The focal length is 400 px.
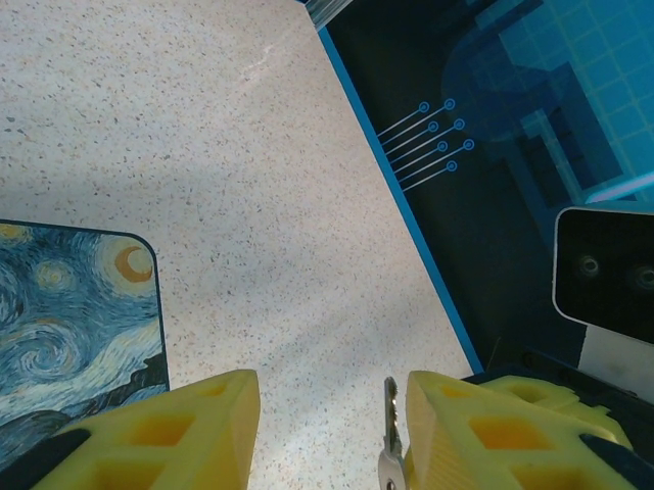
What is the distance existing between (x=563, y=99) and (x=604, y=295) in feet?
1.78

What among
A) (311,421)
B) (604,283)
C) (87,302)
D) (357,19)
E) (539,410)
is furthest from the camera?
(357,19)

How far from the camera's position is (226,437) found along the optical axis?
0.07 metres

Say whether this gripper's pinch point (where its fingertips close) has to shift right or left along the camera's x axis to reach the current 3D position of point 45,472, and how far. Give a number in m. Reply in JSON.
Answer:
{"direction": "left", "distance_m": 0.040}

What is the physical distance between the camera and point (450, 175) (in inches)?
26.45

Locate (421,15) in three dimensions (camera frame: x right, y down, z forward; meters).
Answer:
(0.155, -0.376, 0.648)

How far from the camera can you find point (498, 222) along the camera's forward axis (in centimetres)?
64.4

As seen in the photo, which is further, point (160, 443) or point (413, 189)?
point (413, 189)

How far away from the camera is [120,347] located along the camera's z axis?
0.608ft

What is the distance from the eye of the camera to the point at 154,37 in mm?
383

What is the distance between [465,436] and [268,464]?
0.947 feet

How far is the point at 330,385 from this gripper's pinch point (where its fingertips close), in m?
0.31

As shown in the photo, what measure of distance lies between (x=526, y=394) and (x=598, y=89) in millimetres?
581

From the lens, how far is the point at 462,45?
623mm

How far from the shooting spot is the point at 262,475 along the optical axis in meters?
0.30

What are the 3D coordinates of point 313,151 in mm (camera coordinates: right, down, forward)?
(-18, -122, 525)

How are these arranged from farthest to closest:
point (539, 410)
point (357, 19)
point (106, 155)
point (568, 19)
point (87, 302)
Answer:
1. point (357, 19)
2. point (568, 19)
3. point (106, 155)
4. point (87, 302)
5. point (539, 410)

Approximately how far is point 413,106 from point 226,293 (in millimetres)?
504

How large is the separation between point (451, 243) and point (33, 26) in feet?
2.01

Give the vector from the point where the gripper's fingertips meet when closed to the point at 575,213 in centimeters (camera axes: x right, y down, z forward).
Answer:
(8.6, -4.5, 4.6)

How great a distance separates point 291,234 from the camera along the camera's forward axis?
0.43 m

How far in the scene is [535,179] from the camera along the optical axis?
1.977 ft

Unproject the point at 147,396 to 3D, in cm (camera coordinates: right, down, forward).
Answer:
(-8.5, 7.2, 18.7)

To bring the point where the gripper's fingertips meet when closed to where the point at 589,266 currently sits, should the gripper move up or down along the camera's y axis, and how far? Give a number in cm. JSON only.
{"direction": "up", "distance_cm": 2.6}

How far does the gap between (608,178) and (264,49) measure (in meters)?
0.51

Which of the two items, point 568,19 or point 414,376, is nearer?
point 414,376

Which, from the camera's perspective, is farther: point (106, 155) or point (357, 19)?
point (357, 19)
